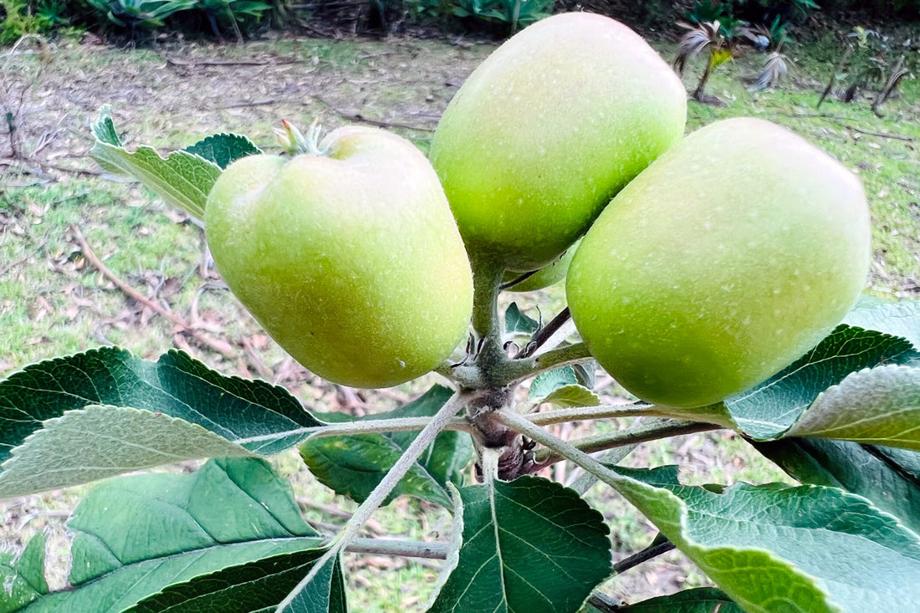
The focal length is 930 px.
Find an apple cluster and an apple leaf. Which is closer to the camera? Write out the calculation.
Apple cluster: pixel (554, 206), depth ≈ 16.4 cm
Apple leaf: pixel (811, 378), depth ≈ 19.4 cm
Compare the depths: 16.4 < 19.4
Answer: apple cluster
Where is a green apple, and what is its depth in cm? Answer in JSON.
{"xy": [720, 263], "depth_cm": 14.8}
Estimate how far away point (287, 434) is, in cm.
21.2
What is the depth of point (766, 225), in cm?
14.5
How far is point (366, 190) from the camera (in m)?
0.145
